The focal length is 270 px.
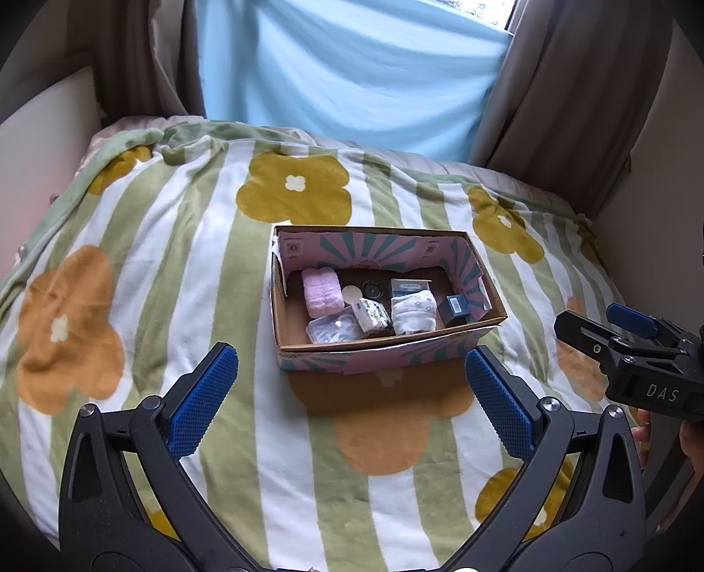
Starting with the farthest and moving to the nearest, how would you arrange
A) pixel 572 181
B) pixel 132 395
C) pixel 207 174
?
pixel 572 181 > pixel 207 174 > pixel 132 395

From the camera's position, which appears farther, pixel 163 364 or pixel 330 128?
pixel 330 128

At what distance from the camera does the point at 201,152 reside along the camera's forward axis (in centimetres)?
49.9

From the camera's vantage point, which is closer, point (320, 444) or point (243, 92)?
point (320, 444)

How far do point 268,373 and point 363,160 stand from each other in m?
0.51

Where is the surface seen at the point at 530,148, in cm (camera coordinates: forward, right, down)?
(63.2, 56.1, -43.6)

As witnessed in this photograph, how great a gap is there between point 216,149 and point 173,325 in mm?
442

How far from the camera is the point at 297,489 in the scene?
0.791 feet

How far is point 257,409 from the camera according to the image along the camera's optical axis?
28.5 cm

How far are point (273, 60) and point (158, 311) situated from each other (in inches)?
29.07

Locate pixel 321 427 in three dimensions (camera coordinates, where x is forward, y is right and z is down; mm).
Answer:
(290, -37, 169)

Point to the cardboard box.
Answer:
[374, 352]

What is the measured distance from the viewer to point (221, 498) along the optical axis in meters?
0.21

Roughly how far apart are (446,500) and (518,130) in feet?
2.99

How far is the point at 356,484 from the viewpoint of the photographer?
0.848 ft

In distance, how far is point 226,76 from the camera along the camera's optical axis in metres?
0.56

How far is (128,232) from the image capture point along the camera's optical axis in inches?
13.84

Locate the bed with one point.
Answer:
(132, 264)

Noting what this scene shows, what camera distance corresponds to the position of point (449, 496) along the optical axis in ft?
0.85
